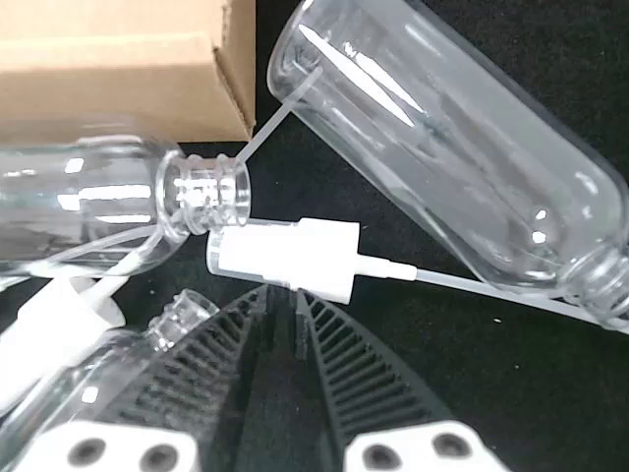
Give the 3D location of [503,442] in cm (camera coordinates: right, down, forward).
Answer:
(7.3, 7.9, 16.8)

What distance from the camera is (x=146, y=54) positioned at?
12.0 cm

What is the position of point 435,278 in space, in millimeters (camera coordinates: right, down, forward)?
(49, 18, 172)

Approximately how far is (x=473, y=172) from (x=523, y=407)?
91 millimetres

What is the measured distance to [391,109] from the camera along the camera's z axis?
0.15 m

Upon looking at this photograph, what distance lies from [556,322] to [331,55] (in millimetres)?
129

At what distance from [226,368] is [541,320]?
128 millimetres

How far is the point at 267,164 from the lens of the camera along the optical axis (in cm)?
18.0

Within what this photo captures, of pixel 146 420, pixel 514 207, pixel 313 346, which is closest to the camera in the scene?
pixel 146 420

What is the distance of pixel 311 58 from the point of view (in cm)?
15.3

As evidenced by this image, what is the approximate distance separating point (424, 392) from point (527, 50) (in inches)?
5.64

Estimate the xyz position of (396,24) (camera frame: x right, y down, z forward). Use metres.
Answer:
(0.030, -0.069, 0.150)

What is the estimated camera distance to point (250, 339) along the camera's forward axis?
0.368ft

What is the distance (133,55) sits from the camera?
12.0cm

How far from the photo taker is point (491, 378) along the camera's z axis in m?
0.17

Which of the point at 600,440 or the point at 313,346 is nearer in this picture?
the point at 313,346

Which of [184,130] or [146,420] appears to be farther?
[184,130]

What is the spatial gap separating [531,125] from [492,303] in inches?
2.64

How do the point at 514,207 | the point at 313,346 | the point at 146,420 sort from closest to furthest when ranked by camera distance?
the point at 146,420, the point at 313,346, the point at 514,207

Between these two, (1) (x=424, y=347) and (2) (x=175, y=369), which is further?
(1) (x=424, y=347)

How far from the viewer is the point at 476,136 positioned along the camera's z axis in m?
0.15

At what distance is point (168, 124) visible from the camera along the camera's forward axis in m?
0.16
